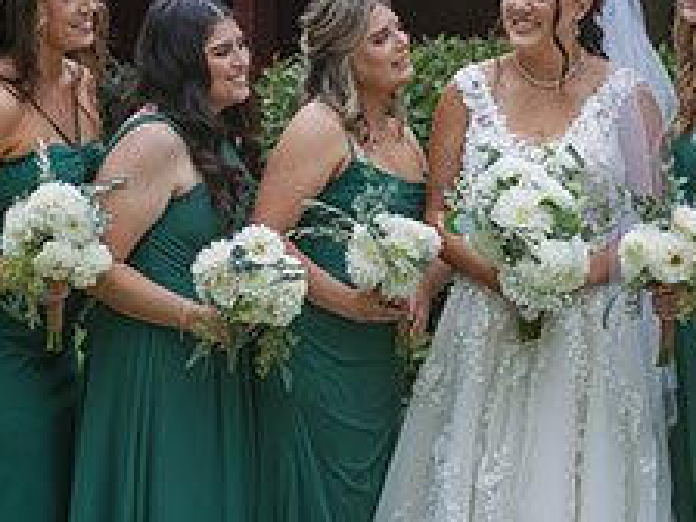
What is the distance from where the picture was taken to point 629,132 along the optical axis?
503 centimetres

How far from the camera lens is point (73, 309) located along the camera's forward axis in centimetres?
512

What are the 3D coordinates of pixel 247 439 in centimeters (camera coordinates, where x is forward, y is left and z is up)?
(504, 24, -43)

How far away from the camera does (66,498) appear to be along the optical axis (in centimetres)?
509

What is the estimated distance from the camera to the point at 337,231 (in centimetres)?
486

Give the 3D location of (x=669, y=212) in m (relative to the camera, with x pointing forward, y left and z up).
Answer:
(4.58, -0.72, 0.11)

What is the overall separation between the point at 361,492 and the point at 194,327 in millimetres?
640

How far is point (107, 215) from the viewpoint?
15.8 feet

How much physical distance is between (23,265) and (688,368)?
158cm

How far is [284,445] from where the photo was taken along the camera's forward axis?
5.04 meters

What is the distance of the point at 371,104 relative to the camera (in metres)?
5.12

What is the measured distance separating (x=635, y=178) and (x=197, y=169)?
1.06m

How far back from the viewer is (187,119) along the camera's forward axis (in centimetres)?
498

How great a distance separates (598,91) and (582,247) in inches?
22.7

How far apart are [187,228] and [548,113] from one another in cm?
93

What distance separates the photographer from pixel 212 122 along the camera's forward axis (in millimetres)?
5014

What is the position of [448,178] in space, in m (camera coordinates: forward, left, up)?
(5.13, -0.25, 0.21)

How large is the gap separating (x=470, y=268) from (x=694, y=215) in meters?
0.69
